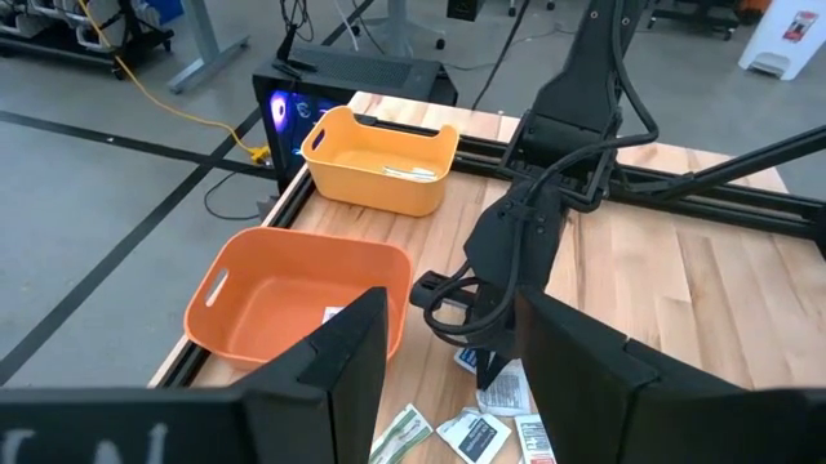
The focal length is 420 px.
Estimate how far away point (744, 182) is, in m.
0.655
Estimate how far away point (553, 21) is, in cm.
335.4
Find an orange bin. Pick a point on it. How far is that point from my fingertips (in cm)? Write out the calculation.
Where the fingertips would meet: pixel (455, 308), depth ≈ 11.0 cm
Orange bin: pixel (408, 161), depth ≈ 66.4 cm
Forward = object depth - fingertip depth = 66.4 - 11.0 = 55.4 cm
Right of the fingertips ≈ -2.3 cm
Down from the fingertips ≈ -13.7 cm
Straight-line distance = √(forward² + right² + down²) = √(55.4² + (-2.3)² + (-13.7)²) = 57.1 cm
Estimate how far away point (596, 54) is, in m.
0.317
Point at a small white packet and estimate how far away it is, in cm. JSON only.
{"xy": [408, 431], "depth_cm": 39.4}
